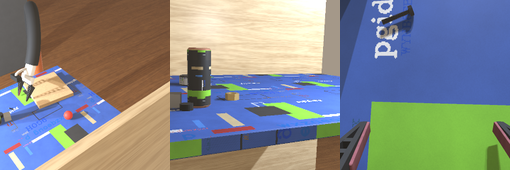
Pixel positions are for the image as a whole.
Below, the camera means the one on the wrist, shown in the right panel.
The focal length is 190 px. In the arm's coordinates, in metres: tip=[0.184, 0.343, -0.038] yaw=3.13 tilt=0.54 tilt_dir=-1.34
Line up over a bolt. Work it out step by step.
Bolt: pixel (399, 15)
Where the gripper would land: (432, 125)
Offset right in the image ≈ -0.023 m
Offset up in the image ≈ 0.079 m
Image right, in the arm's axes = (cos(yaw), sin(yaw)) = (cos(3.13), sin(3.13)) = (-1.000, 0.012)
Image up, in the arm's axes = (-sin(yaw), cos(yaw)) = (-0.012, -1.000)
Move = offset right × image right + offset up × image up = -0.023 × (-1.000, 0.012) + 0.079 × (-0.012, -1.000) = (0.022, -0.079) m
New position = tip + move = (0.184, 0.343) + (0.022, -0.079) = (0.206, 0.264) m
Distance to move = √(0.022² + (-0.079)²) = 0.082 m
Lined up before the move (within 0.02 m)? 0.082 ≥ 0.02, so no
